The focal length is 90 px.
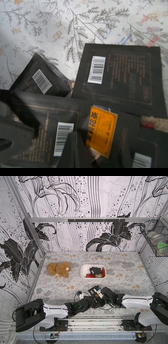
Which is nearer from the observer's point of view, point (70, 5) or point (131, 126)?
point (131, 126)

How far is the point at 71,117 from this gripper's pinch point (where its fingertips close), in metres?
0.019

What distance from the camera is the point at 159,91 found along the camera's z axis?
10.3cm

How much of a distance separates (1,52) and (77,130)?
0.190m

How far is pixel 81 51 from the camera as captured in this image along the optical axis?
0.136 metres

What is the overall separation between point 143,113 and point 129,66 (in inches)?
1.93

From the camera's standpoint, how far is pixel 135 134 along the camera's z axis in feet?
0.302

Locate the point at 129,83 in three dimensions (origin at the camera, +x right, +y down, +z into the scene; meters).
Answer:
(0.048, 0.000, 0.108)

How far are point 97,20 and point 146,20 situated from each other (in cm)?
6.3

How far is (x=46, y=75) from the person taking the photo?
0.128 meters

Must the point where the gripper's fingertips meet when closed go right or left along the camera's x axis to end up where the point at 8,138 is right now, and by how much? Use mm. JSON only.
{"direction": "left", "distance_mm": 49}

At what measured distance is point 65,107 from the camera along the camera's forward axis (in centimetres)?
9.7

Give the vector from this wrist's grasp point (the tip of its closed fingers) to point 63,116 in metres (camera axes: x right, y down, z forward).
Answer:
(-0.012, -0.019, 0.002)

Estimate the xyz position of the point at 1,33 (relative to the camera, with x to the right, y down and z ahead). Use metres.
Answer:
(-0.165, -0.094, 0.169)

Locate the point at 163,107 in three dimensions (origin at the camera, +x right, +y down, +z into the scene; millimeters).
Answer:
(74, 21, 97)

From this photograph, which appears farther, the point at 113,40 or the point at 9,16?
the point at 9,16

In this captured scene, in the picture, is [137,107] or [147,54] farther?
[147,54]

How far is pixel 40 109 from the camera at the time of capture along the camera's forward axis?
0.095 metres

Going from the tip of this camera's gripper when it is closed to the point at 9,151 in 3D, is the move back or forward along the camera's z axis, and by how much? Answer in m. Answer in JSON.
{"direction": "back", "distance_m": 0.026}

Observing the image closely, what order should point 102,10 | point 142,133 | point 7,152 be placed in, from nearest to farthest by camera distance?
1. point 7,152
2. point 142,133
3. point 102,10

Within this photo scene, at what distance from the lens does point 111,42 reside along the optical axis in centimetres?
13.2

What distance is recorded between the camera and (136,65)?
0.115 meters

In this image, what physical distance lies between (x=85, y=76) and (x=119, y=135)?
0.066 meters

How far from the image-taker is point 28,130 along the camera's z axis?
77 mm

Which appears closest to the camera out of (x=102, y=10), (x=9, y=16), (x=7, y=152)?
(x=7, y=152)

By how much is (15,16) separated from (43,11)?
0.065m

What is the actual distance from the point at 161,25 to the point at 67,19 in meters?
0.126
